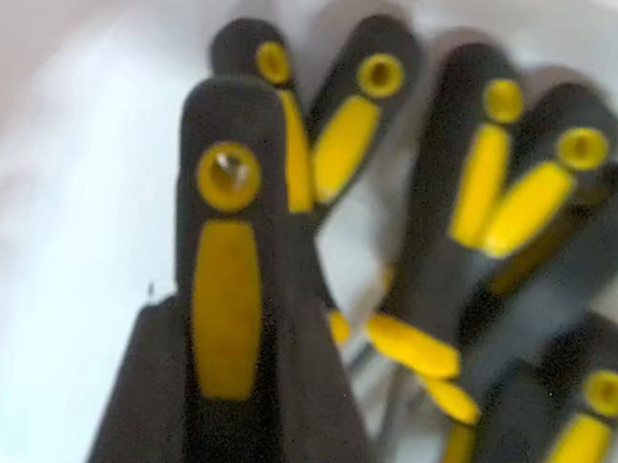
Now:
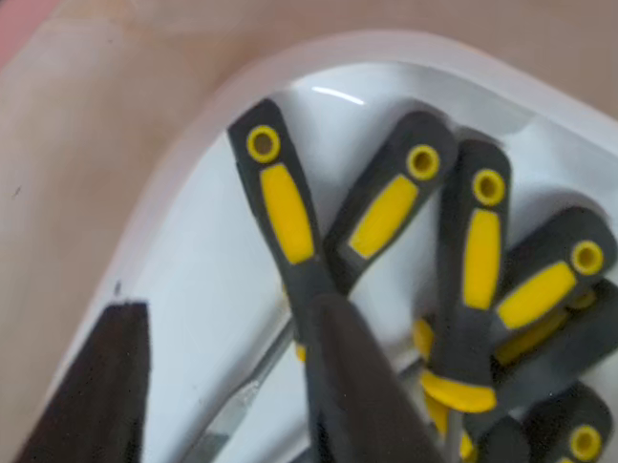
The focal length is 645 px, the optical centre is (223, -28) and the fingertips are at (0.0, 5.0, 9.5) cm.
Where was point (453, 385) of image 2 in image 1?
[418, 337]
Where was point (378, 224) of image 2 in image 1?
[335, 163]
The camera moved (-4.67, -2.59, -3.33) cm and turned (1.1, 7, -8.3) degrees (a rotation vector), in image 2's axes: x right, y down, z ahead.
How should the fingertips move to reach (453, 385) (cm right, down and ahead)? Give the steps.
In image 1: (418, 337)
Lens distortion: small
Without the rotation = (418, 337) rotated by (-1.1, -7, 8.3) degrees = (282, 363)
Shift in x = 282 - 453 = -171 px
Pixels from centre = 282 - 223 = 59 px
Depth = (focal length * move right - pixels from centre * move ahead) / shift = (645 * (-4.67) - 59 * (-3.33)) / (-171) = (-3012.15 - (-196.47)) / (-171) = -2815.68 / (-171) = 16.5 cm
Right of the camera: about 5.8 cm
Down from the camera: about 10.0 cm
From the fingertips = (right, down, depth) - fingertips = (5.8, 10.0, 16.5) - (0.0, 5.0, 9.5) = (5.8, 5.0, 7.0) cm
Between the fingers? no
